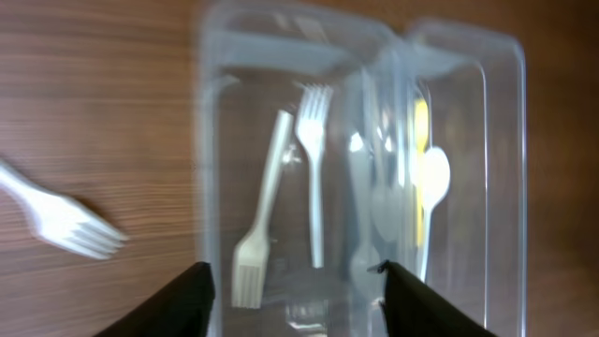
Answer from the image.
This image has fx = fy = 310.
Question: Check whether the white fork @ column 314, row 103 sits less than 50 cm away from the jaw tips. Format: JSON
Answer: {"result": true}

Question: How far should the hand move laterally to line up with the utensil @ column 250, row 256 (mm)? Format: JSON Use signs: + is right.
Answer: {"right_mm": -44}

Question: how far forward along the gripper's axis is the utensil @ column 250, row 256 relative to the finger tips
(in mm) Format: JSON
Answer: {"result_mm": 137}

